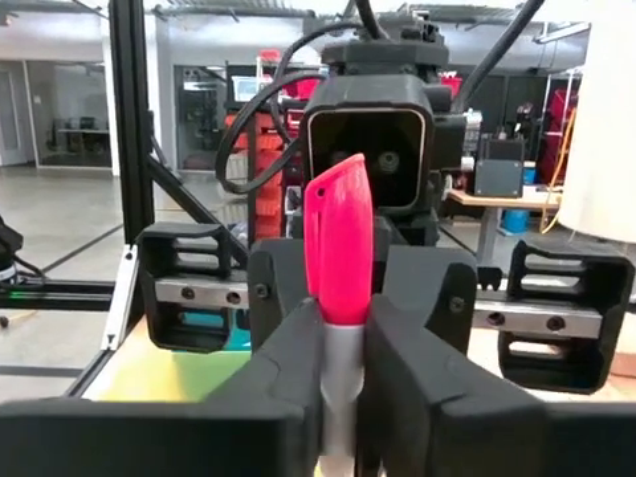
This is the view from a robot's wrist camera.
Question: Can you tell how far the pink cap at (338, 239) is from the camera? (Unit: metres) Digits only.
Answer: 0.10

Question: Can you tell how far the spot at (77, 244) is from the camera? (Unit: metres) Digits only.
Answer: 3.19

Question: Can you tell how far the spot at (5, 24) is from the camera? (Unit: metres) Digits only.
Answer: 4.50

Question: Can you tell how far the spot at (497, 186) is from the camera? (Unit: metres) Digits only.
Answer: 2.23

Question: Can you tell how far the spot at (84, 261) is from the camera? (Unit: metres) Digits only.
Answer: 2.94

Question: Can you tell how far the spot at (44, 143) is from the camera? (Unit: metres) Digits only.
Answer: 4.92

Question: In this photo, does the spot at (626, 365) lie less than 0.3m from the point the shot was taken from? Return a boolean.
Answer: False

Question: Taking 4m as the threshold, is the spot at (49, 162) beyond it from the camera? Return a boolean.
Answer: True

